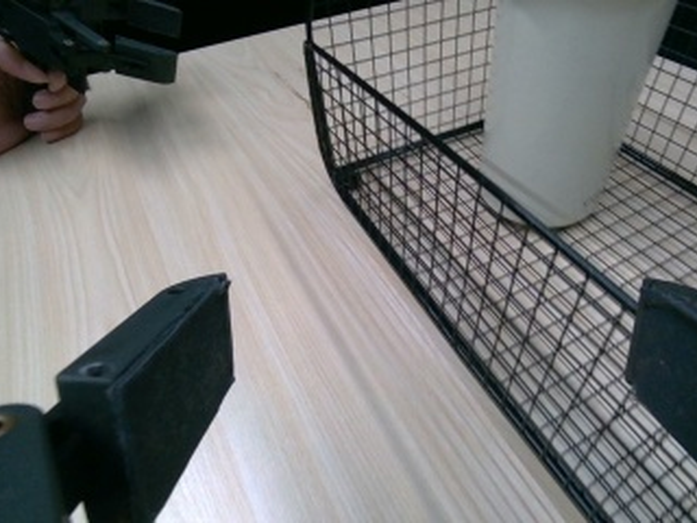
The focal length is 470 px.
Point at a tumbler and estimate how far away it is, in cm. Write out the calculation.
Pixel: (576, 99)
Endpoints: (486, 101), (629, 116)
Size in pixels = √((629 - 486)² + (116 - 101)²) = 144 px
Physical size ≈ 7.3 cm
Depth = focal length · physical size / size in pixels = 470 · 7.3 / 144 = 23.8 cm
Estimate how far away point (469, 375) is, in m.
0.228
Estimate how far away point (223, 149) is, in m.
0.377
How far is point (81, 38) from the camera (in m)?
0.314
